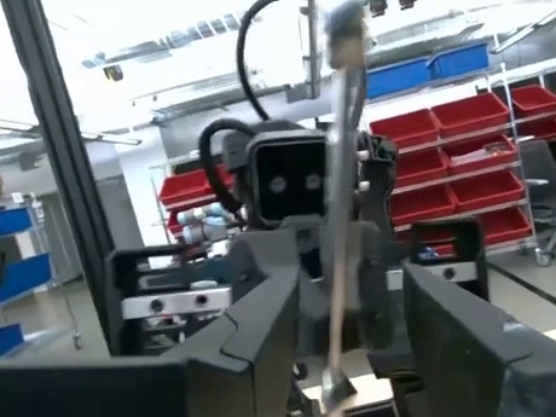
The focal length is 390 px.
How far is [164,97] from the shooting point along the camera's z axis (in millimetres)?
4388

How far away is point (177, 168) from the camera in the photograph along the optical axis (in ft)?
15.242

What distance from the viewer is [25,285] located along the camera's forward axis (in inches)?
141.99

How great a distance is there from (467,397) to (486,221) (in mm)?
3600

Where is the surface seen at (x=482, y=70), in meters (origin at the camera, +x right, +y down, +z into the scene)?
(1.787, -1.203, 3.241)

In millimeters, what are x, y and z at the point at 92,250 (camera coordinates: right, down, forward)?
(-236, 54, 520)

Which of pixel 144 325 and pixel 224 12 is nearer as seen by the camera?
pixel 144 325

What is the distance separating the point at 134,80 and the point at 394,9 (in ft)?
9.069

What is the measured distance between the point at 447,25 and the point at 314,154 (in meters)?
4.410

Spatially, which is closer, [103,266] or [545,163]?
[103,266]

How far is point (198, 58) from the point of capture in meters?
4.132

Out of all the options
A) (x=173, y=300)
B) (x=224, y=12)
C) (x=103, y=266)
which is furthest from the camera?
(x=224, y=12)

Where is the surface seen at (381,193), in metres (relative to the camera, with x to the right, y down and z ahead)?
(0.141, -0.020, 0.520)

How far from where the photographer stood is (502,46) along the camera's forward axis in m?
3.872

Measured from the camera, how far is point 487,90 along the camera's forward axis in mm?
3384

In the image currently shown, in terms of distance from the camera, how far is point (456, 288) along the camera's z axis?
3.35 inches

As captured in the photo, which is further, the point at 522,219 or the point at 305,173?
the point at 522,219

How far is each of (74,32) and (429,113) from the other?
3.245 meters

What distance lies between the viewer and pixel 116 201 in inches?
188.27

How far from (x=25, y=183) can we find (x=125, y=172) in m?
0.974

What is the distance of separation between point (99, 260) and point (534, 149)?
3.794 m

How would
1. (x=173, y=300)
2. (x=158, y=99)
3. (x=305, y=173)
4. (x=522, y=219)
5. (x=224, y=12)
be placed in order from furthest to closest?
(x=158, y=99) → (x=224, y=12) → (x=522, y=219) → (x=305, y=173) → (x=173, y=300)

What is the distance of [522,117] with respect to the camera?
334.0cm
